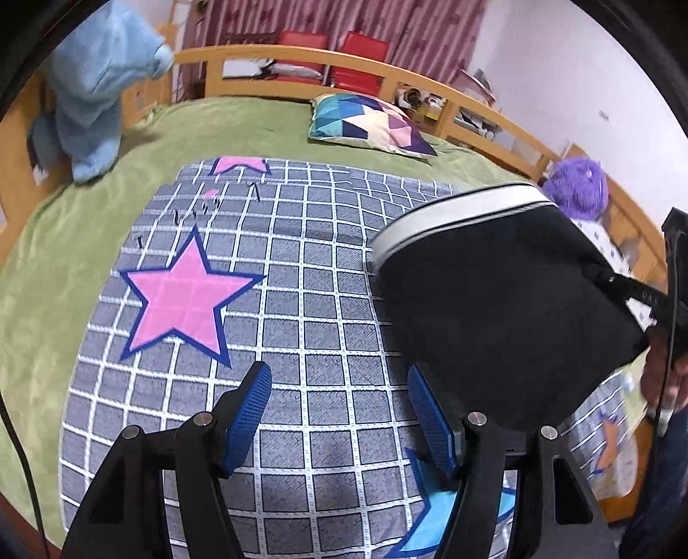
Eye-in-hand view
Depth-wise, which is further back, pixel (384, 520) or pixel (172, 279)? Pixel (172, 279).
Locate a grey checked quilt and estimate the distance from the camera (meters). (300, 301), 0.283 metres
